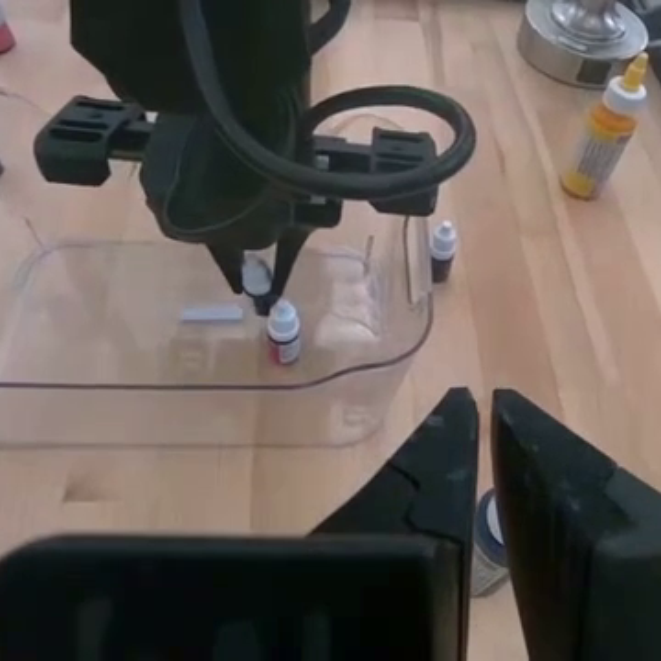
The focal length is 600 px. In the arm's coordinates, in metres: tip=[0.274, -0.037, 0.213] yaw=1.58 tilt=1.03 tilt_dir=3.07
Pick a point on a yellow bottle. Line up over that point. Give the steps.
Yellow bottle: pixel (612, 122)
Spot straight below the gripper: (374, 648)
Gap right in the image: about 0.148 m
Gap up in the image: about 0.330 m
Image right, in the arm's axes = (cos(yaw), sin(yaw)) = (cos(1.58), sin(1.58)) = (-0.009, 1.000)
Image up, in the arm's axes = (-sin(yaw), cos(yaw)) = (-1.000, -0.009)
Move = gap right * image right + gap up * image up = 0.148 * (-0.009, 1.000) + 0.330 * (-1.000, -0.009) = (-0.331, 0.145) m
Goal = tip + move = (0.274, -0.037) + (-0.331, 0.145) = (-0.057, 0.108) m
Distance to move = sqrt((-0.331)^2 + 0.145^2) = 0.361 m
Lined up before the move (within 0.02 m)? 0.361 >= 0.02, so no
